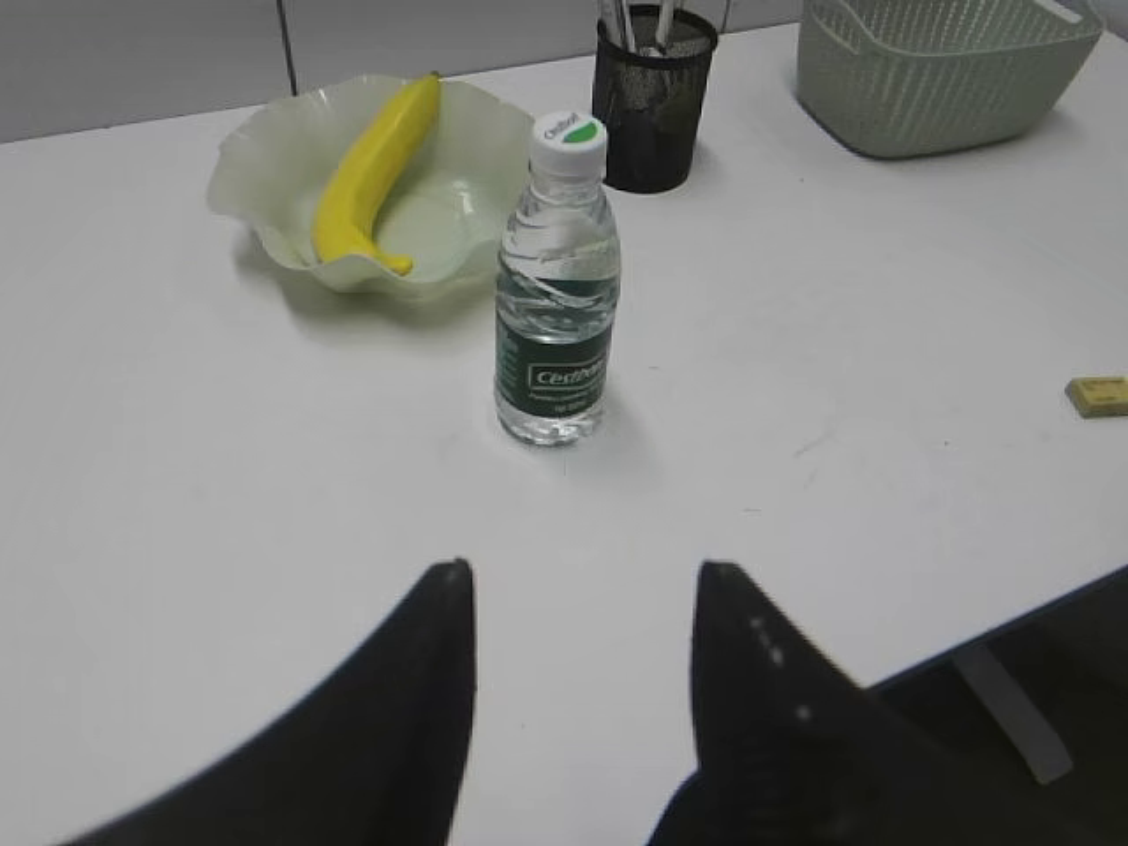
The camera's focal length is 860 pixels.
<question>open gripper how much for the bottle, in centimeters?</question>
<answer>5.5 centimetres</answer>
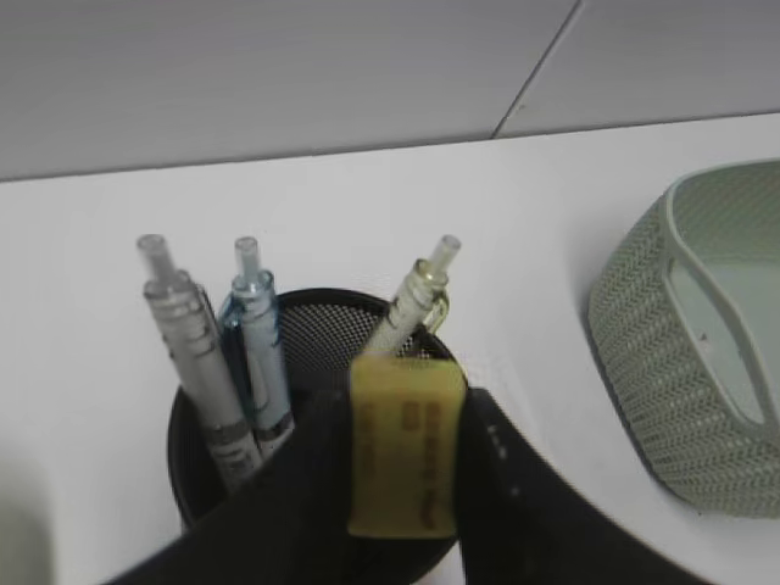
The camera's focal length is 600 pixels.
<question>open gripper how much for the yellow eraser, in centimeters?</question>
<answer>1.8 centimetres</answer>
